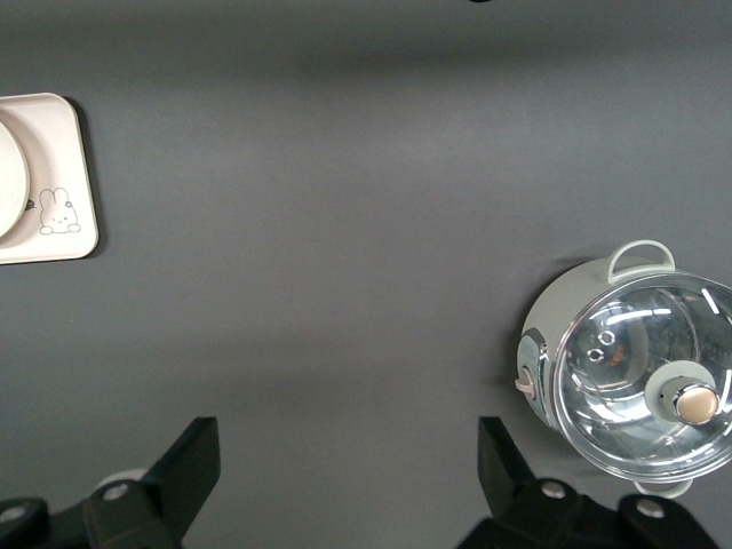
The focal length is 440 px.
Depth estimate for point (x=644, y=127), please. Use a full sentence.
Point (x=644, y=127) sits 562 mm from the camera.
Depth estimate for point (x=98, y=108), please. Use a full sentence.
Point (x=98, y=108) sits 593 mm from the camera.
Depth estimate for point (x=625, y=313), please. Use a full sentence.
Point (x=625, y=313) sits 536 mm from the camera.
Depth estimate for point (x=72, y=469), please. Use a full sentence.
Point (x=72, y=469) sits 682 mm from the camera.
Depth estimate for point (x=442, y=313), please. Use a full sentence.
Point (x=442, y=313) sits 615 mm from the camera.
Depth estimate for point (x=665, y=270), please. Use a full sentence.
Point (x=665, y=270) sits 476 mm from the camera.
